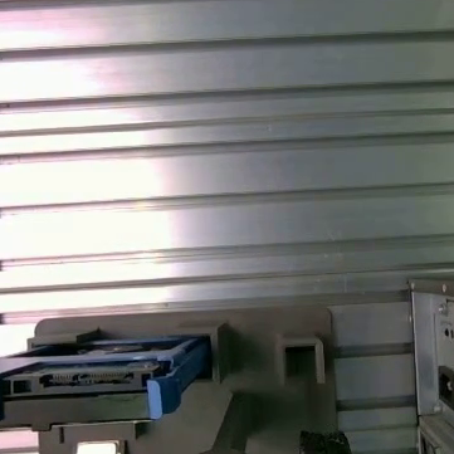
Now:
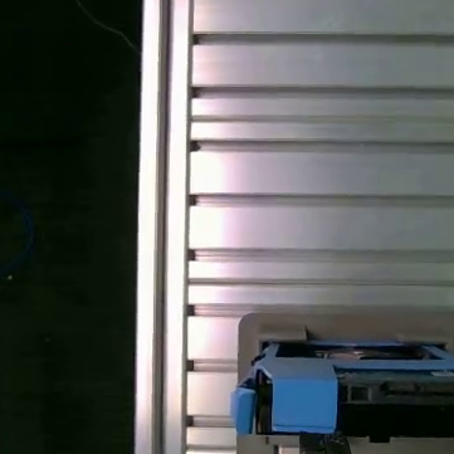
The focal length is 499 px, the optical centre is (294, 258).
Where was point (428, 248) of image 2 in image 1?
[216, 244]
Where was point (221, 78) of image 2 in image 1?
[14, 94]
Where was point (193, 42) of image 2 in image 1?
out of view
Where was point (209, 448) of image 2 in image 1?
[15, 451]
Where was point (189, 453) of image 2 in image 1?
out of view
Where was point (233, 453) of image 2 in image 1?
out of view
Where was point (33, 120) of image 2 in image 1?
out of view
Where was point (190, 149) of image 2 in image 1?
out of view
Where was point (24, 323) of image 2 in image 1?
out of view
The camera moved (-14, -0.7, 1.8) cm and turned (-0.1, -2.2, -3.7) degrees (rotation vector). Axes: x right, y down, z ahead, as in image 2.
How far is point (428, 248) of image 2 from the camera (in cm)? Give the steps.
Match in image 1: (216, 244)
Lens distortion: small
Corrected for the turn = (216, 244) rotated by (0.1, 2.2, 3.7) degrees = (237, 239)
Shift in x = 237 - 428 = -191 px
Pixels from centre = 237 - 294 = -57 px
Depth = (focal length × move right - pixels from centre × move ahead) / shift = (499 × (-14) - (-57) × 1.8) / (-191) = (-6986 - (-102.6)) / (-191) = -6883.4 / (-191) = 36.0 cm
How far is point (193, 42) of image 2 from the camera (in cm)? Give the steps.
Match in image 1: out of view, so can't triangulate
Estimated depth ≈ 36.6 cm
